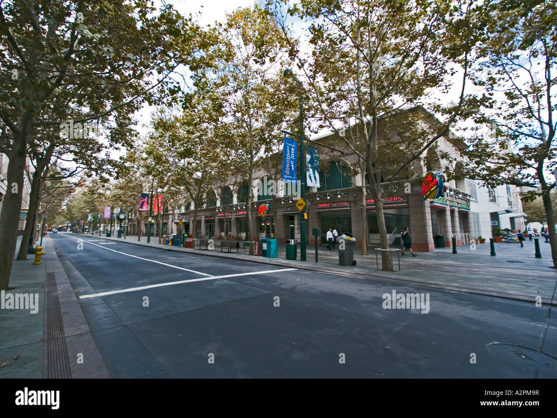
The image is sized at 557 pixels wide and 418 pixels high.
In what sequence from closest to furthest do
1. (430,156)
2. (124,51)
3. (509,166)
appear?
(124,51) → (509,166) → (430,156)

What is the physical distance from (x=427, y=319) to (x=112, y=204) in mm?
60336

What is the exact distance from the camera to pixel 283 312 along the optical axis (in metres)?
5.24

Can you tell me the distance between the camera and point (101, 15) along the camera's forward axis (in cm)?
648

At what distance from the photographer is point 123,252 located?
65.8ft

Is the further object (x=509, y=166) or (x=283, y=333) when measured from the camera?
(x=509, y=166)

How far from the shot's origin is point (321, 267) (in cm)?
1160

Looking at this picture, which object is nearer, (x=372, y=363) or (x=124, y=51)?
(x=372, y=363)

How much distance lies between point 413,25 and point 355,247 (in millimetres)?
16842

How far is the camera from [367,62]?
10.8 metres

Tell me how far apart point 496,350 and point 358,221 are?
2009 cm

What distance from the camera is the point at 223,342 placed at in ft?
12.5

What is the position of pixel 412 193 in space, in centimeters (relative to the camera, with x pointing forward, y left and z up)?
(2037, -1056, 124)

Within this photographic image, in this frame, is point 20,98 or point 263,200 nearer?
point 20,98

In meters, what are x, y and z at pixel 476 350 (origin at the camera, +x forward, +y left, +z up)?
(3.65, -2.80, -2.00)

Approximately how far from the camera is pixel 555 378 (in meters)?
2.99

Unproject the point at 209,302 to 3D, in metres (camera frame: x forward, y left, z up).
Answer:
(5.90, 1.58, -2.16)

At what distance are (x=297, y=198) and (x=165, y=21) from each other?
23.0 metres

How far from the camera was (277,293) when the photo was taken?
6836 millimetres

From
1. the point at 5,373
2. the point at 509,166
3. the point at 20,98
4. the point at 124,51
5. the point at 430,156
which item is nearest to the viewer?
the point at 5,373

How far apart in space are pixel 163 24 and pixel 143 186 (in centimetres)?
3327

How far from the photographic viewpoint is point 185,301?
19.9 feet
